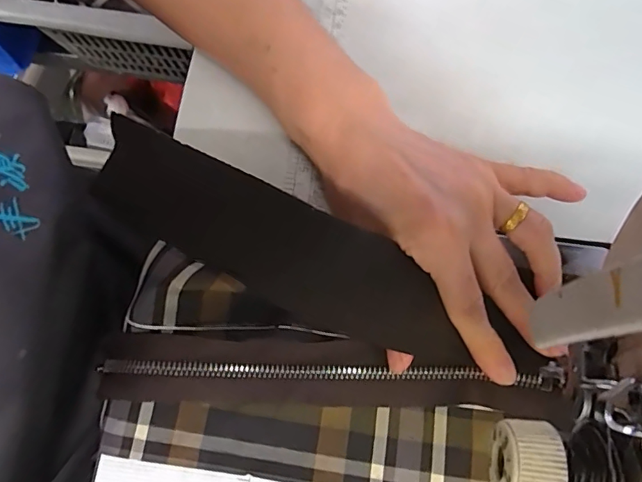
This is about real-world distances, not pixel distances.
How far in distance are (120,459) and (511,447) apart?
189mm

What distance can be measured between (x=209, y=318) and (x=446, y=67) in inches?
8.12

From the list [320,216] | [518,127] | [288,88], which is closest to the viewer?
[320,216]

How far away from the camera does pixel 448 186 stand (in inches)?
8.52

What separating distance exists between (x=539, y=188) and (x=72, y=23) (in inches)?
16.18

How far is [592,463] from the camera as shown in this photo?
113 millimetres

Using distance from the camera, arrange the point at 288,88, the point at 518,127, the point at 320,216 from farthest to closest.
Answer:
the point at 518,127
the point at 288,88
the point at 320,216

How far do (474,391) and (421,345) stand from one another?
0.032m

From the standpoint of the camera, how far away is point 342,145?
0.234 meters

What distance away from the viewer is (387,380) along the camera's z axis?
237 millimetres

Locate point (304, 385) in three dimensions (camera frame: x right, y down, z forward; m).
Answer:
(-0.008, 0.069, 0.236)

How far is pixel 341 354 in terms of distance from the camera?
0.238 m

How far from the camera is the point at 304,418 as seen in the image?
0.234 meters

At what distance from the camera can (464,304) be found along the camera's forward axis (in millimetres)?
219

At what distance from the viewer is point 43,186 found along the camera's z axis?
0.218m

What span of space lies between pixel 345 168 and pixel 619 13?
0.213 meters

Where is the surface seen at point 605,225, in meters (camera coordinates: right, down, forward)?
(0.151, -0.008, 0.261)

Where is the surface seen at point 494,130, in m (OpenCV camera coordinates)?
(0.104, -0.066, 0.293)

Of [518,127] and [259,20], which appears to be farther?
[518,127]

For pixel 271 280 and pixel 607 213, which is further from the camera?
pixel 607 213

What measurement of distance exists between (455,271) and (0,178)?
19.3 centimetres

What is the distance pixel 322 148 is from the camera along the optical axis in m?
0.240

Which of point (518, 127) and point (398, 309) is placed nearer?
point (398, 309)
